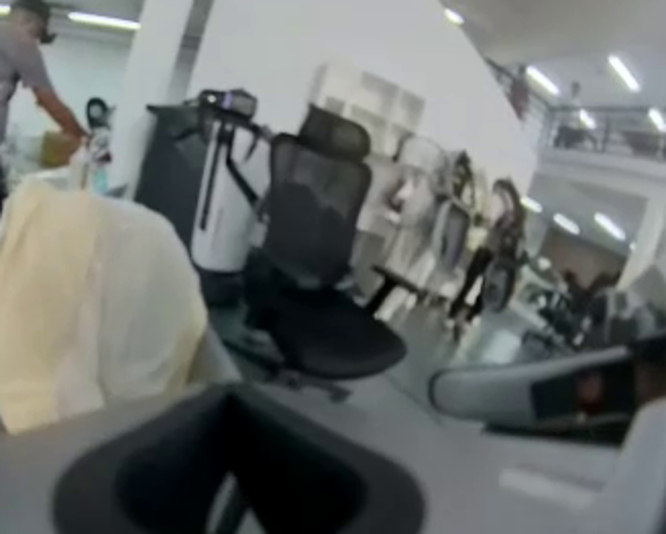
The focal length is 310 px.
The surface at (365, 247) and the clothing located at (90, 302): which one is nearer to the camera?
The clothing located at (90, 302)
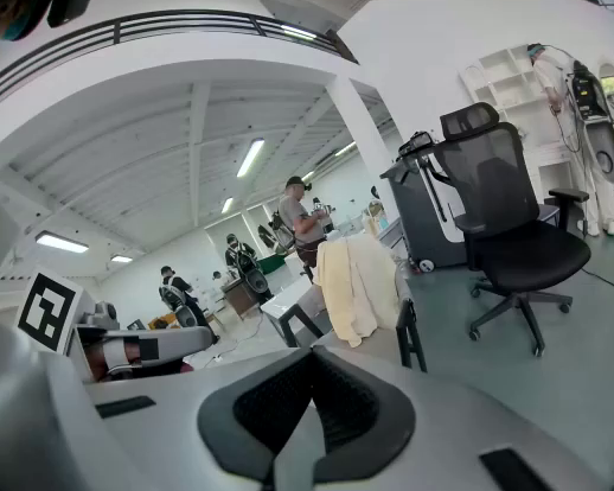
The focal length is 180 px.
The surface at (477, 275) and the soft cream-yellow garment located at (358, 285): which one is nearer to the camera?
The soft cream-yellow garment located at (358, 285)
